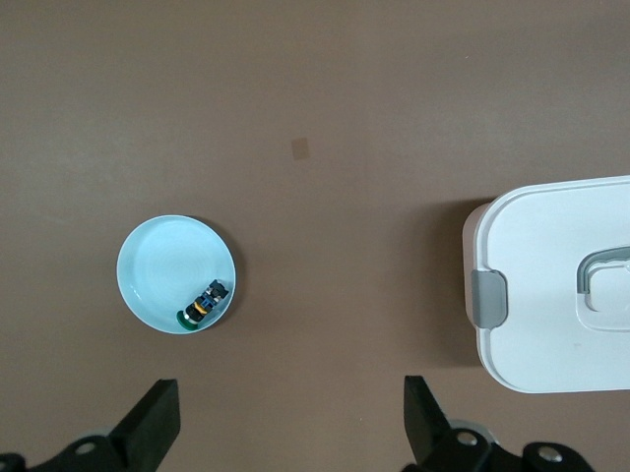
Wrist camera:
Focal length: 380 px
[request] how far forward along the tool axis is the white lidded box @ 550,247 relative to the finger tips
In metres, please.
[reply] The fingertips would come level with the white lidded box @ 550,247 after a forward move of 0.248 m.
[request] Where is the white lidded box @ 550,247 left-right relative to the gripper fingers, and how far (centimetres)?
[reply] The side offset from the fingertips to the white lidded box @ 550,247 works out to 26.1 cm right.
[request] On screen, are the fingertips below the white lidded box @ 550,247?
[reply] Yes.
